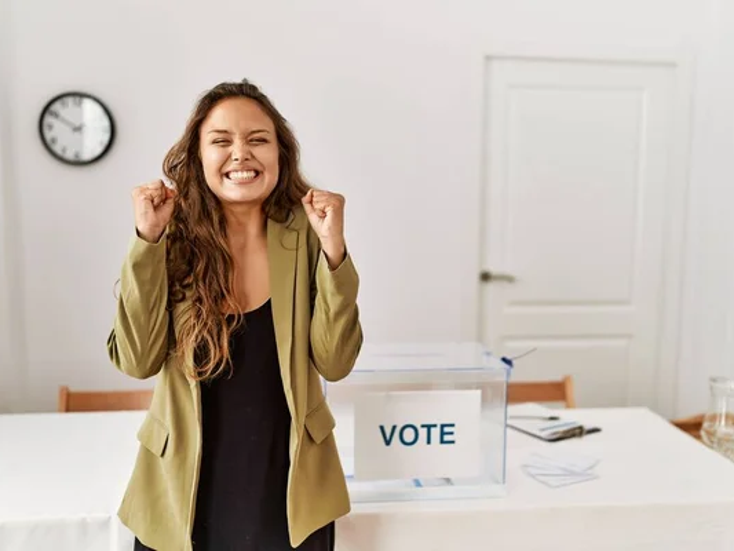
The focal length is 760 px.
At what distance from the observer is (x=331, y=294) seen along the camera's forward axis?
44.7 inches

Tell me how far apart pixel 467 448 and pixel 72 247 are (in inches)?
82.4

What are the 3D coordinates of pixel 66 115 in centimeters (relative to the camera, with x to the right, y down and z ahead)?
(-116, -62, 296)

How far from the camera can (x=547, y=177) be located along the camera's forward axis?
3.34 meters

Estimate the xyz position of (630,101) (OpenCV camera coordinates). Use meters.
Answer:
(1.17, -0.77, 3.36)

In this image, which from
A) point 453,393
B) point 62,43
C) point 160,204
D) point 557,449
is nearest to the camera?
point 160,204

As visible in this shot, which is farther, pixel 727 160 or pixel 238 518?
pixel 727 160

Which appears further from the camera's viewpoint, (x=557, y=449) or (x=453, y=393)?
(x=557, y=449)

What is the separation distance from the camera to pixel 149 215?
111 centimetres

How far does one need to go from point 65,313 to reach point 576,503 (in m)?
2.26

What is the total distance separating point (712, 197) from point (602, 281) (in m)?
0.59

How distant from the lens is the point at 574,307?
3443 millimetres

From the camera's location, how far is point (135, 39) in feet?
9.77

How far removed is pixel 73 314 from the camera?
3.07 meters

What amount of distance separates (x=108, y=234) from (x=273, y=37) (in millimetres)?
1028

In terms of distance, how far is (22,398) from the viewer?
305 centimetres

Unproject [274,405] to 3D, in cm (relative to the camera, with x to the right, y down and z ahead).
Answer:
(-14, 20, 119)

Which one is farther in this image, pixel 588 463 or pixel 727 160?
pixel 727 160

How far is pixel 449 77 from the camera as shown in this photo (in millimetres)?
3171

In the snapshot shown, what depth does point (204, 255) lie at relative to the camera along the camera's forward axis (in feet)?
3.89

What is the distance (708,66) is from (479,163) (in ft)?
3.65

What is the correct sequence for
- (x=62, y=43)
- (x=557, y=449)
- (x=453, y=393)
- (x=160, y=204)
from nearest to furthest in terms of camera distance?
(x=160, y=204) < (x=453, y=393) < (x=557, y=449) < (x=62, y=43)

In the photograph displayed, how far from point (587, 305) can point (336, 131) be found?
138 centimetres
